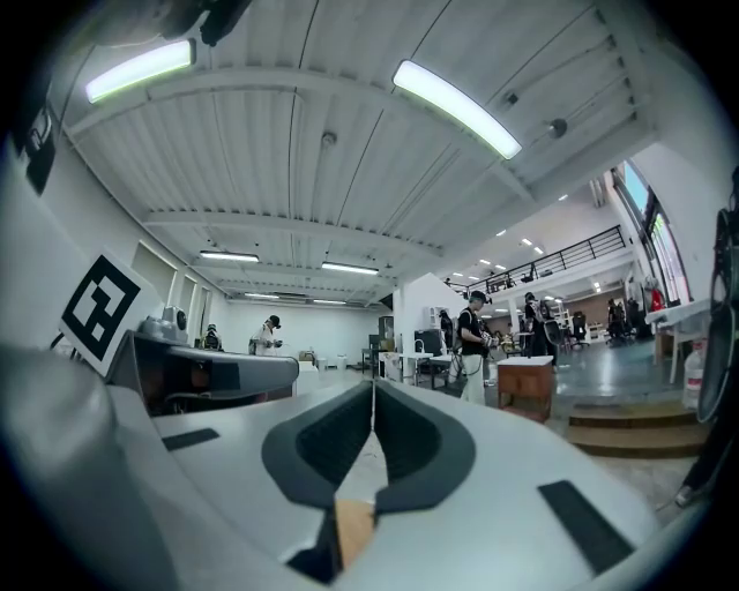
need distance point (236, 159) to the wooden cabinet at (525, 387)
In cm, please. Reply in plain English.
Going straight from point (236, 159) to the wooden cabinet at (525, 387) covers 397.0 centimeters.
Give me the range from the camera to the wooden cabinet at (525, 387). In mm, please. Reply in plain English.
The distance from the camera to the wooden cabinet at (525, 387) is 1443 millimeters.
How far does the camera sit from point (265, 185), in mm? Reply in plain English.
From the viewpoint of this photo, point (265, 185) is 1659 millimeters away.
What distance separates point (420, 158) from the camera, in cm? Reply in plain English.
Point (420, 158) sits 148.0 centimeters from the camera.
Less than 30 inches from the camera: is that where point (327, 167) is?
No
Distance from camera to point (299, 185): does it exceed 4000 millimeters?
No
